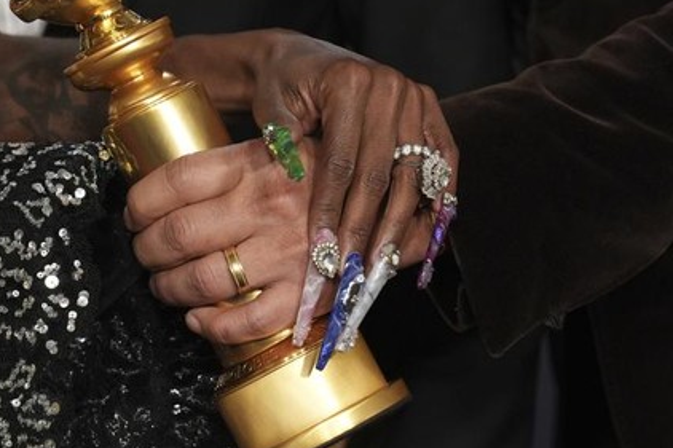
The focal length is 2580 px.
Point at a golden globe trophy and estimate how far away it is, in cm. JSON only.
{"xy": [157, 129], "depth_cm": 118.6}
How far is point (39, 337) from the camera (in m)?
1.209
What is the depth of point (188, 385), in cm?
127.1
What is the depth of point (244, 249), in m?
1.210
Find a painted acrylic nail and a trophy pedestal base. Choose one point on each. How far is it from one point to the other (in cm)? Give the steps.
Painted acrylic nail: pixel (342, 306), depth ≈ 118.1 cm
Trophy pedestal base: pixel (322, 434), depth ≈ 116.0 cm
Difference across the image ≈ 5.7 cm
Depth difference = 118.1 - 116.0 = 2.1 cm
Distance = √(difference across the image² + depth difference²) = √(5.7² + 2.1²) = 6.1 cm
